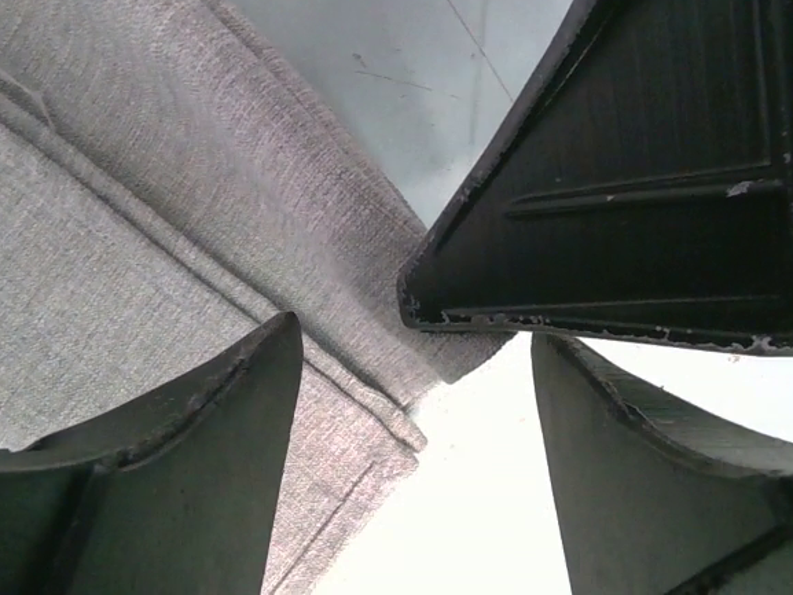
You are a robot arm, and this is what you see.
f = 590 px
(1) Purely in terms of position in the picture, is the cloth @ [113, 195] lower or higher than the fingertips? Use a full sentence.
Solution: The cloth @ [113, 195] is higher in the picture.
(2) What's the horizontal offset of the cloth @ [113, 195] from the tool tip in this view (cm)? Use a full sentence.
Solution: Lining my fingers up with the cloth @ [113, 195] takes a sideways move of 8.9 cm to the left.
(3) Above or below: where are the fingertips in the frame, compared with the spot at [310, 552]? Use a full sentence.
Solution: In the frame, the fingertips are above the spot at [310, 552].
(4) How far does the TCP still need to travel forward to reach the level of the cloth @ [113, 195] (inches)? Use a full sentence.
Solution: The approach-axis offset between the TCP and the cloth @ [113, 195] is 1.8 in.
